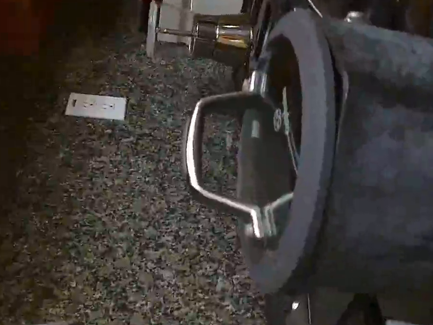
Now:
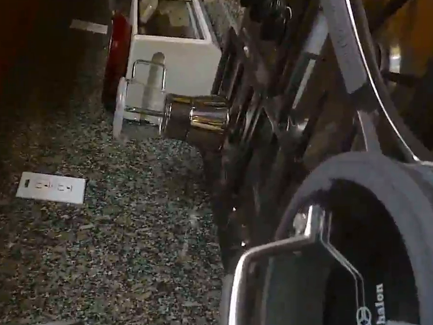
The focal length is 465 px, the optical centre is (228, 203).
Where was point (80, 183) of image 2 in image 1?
[121, 102]
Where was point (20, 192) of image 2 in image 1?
[69, 111]
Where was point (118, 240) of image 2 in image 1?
[155, 151]
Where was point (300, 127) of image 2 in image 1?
hidden
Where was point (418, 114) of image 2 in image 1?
[379, 14]
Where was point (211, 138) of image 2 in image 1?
[238, 56]
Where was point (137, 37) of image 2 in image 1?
out of view
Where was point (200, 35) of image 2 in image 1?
out of view
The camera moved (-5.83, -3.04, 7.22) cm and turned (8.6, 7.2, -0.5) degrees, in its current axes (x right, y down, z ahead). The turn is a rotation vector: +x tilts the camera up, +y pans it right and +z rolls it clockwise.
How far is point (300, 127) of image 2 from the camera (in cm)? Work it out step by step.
Same point in image 1: hidden, so can't triangulate
Depth: about 51.6 cm
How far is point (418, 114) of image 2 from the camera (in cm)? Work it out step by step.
Same point in image 1: (379, 14)
Lens distortion: too large to triangulate
Depth: about 31.3 cm
